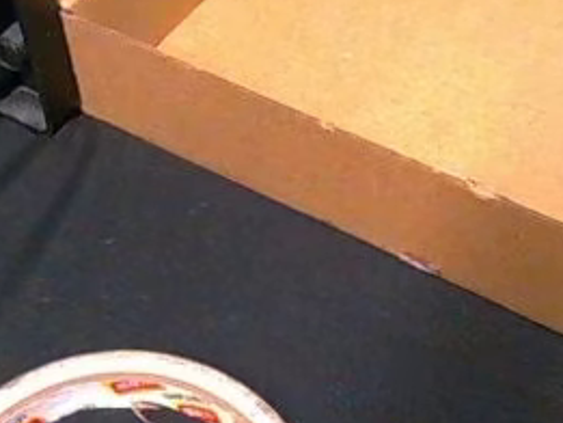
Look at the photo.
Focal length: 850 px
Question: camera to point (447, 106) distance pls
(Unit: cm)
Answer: 27.5

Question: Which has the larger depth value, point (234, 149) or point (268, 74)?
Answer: point (268, 74)

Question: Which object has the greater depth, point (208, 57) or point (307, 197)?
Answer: point (208, 57)

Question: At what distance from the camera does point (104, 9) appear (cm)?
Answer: 25.7

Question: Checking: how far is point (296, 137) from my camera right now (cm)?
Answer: 22.4

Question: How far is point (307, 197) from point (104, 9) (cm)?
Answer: 8.2

